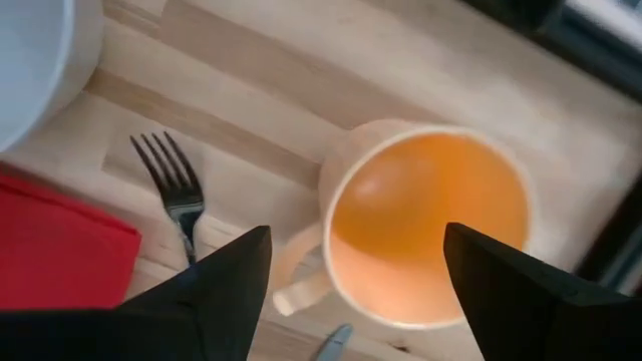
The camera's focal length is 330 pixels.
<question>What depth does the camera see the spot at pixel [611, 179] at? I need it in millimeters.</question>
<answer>It's 223 millimeters away.</answer>
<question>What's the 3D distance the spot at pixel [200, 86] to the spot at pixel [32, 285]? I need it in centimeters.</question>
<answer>Close to 17 centimeters.</answer>
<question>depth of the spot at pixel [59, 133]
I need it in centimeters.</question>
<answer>Estimated at 19 centimeters.</answer>
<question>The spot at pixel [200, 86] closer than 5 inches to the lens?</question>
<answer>nope</answer>
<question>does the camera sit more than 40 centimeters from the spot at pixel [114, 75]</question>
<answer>nope</answer>
